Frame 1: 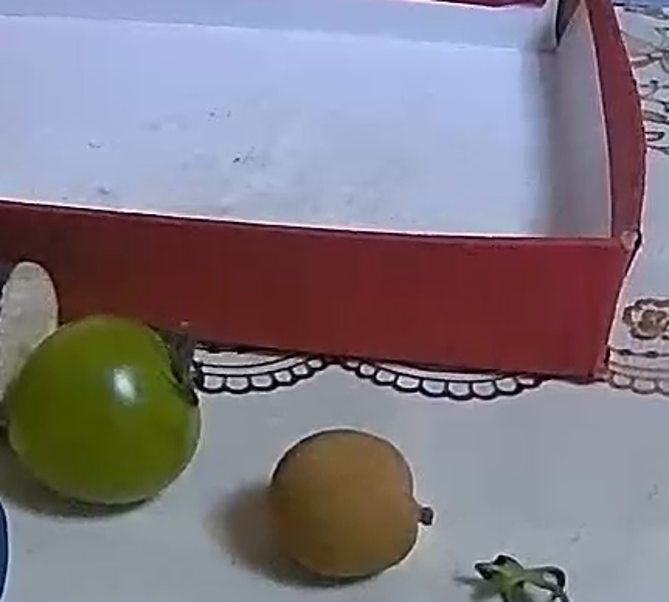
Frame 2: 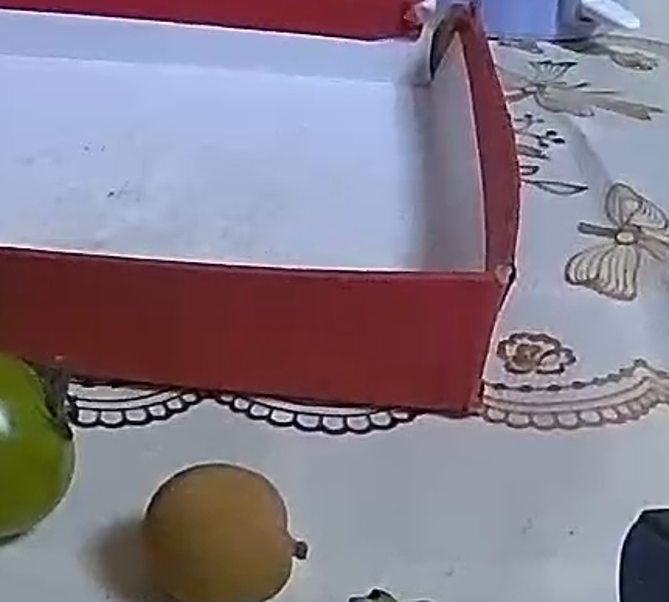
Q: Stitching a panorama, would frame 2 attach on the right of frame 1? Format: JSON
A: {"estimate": "yes"}
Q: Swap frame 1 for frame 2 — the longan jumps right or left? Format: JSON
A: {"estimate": "left"}
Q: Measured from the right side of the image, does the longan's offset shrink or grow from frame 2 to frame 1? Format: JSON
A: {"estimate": "shrink"}
